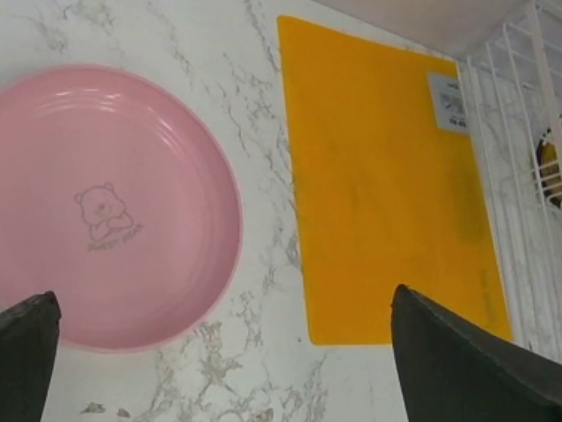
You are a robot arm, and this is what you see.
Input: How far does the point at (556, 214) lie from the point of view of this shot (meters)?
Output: 0.755 meters from the camera.
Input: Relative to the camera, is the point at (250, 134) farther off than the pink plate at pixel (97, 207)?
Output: yes
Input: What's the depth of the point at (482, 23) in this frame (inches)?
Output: Approximately 26.2 inches.
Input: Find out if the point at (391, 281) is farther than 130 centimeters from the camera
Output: no
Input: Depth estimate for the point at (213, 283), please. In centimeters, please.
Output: The camera is 41.4 centimeters from the point at (213, 283).
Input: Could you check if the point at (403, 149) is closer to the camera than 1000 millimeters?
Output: yes
